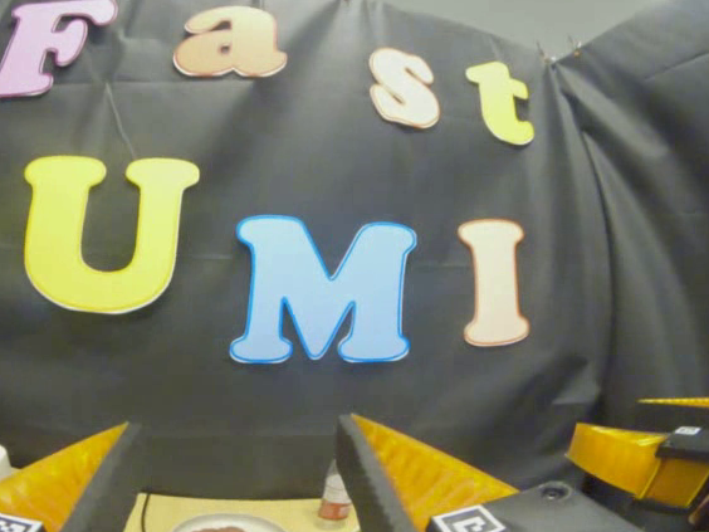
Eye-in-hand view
Do you think pixel (107, 293) or pixel (353, 317) is closer to the camera? Pixel (107, 293).
Do you think pixel (218, 249) or pixel (493, 434) is closer to the camera? Pixel (218, 249).
Do you think pixel (91, 276) or pixel (333, 408) is closer to the camera? Pixel (91, 276).
Depth estimate for pixel (498, 45), please. (in meters) 1.010 m.
For the log: distance between pixel (107, 293) and pixel (91, 276)? (in meters) 0.049 m.
Let me check the distance from pixel (333, 408) to pixel (218, 249). (in meters) 0.423 m.
Kindly provide the distance between pixel (353, 317) and pixel (493, 434). (in meters) 0.528 m.
